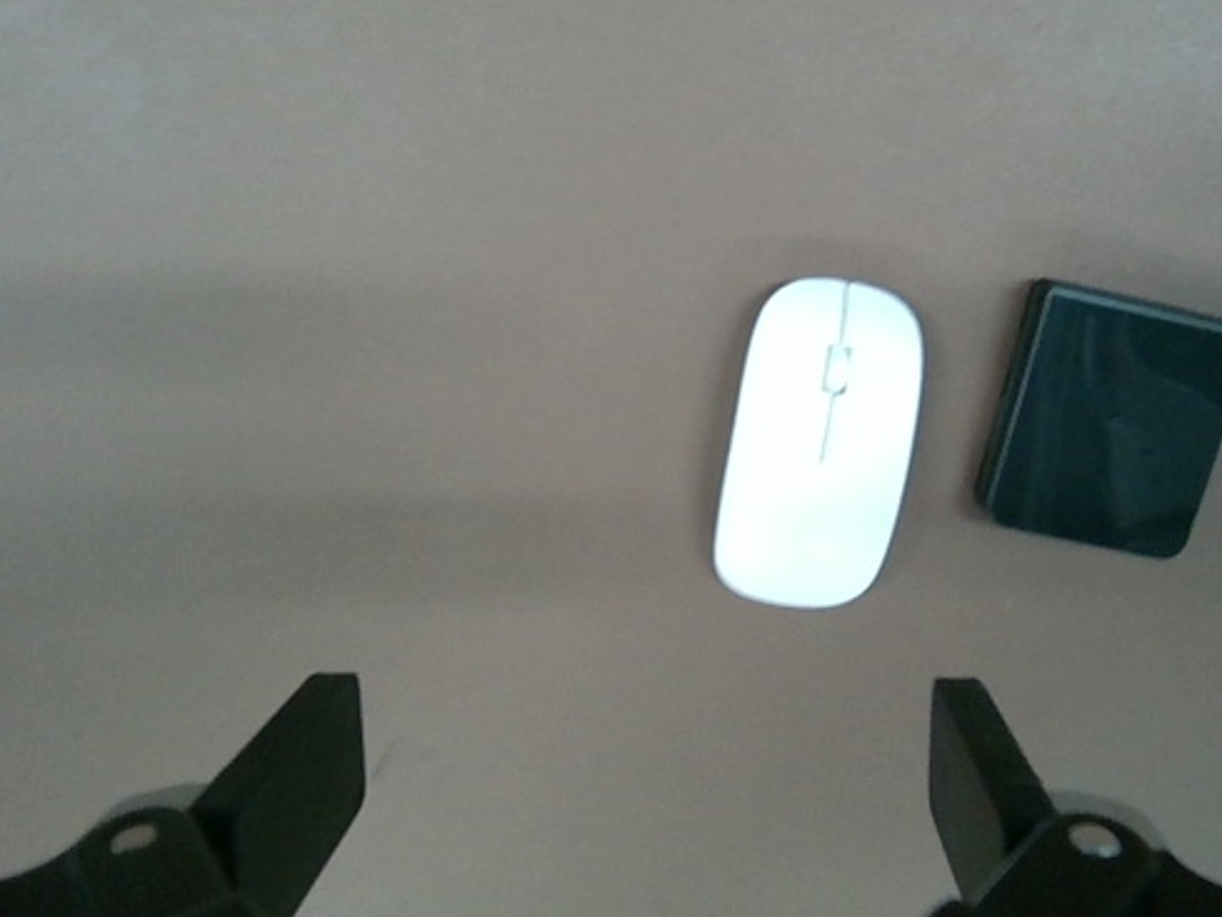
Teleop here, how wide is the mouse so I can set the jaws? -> The width of the mouse is 0.06 meters.
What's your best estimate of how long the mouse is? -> The actual length of the mouse is close to 0.11 meters.
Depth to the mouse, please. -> The camera depth at the mouse is 0.30 meters.
